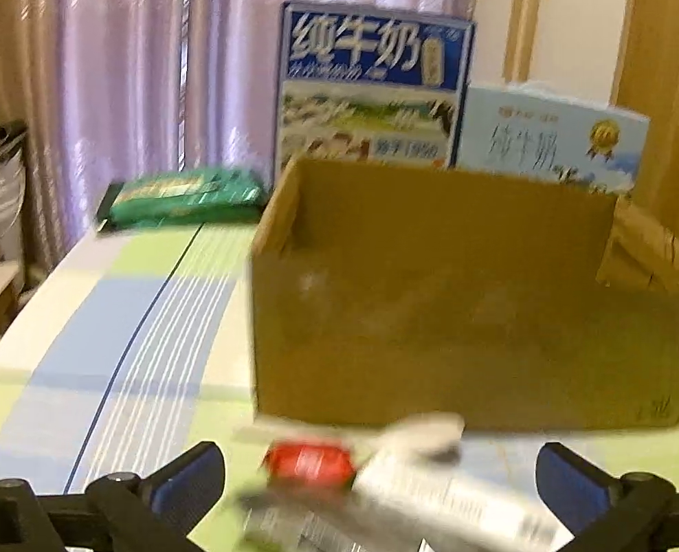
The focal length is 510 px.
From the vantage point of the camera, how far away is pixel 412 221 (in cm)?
49.1

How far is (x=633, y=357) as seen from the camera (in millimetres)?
308

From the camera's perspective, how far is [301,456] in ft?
0.913

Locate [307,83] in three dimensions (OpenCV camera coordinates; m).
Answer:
(-0.040, -0.224, 0.569)

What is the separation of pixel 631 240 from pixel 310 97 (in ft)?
1.263

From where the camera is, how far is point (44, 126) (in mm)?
1359

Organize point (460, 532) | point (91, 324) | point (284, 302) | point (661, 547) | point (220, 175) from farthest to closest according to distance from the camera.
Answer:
1. point (220, 175)
2. point (91, 324)
3. point (284, 302)
4. point (460, 532)
5. point (661, 547)

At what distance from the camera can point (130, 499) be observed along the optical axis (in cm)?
8.4

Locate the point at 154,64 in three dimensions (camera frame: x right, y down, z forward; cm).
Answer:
(-56.0, -63.8, 138.2)

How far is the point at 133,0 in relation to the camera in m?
1.284

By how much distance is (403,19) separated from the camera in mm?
540

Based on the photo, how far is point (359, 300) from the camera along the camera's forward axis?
292 mm

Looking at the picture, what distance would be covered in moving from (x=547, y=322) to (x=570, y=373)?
0.050m

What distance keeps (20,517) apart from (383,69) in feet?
1.905

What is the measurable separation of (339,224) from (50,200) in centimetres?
136.3

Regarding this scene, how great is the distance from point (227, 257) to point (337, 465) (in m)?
0.340

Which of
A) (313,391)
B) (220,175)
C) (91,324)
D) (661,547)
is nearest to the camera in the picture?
(661,547)

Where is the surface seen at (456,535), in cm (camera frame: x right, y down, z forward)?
(5.3, 12.0, 21.2)

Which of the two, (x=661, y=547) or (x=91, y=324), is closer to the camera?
(x=661, y=547)

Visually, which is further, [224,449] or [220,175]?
[220,175]

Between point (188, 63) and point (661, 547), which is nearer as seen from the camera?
point (661, 547)

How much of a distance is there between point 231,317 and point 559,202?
33.4 centimetres

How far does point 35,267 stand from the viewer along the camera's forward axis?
5.121 feet
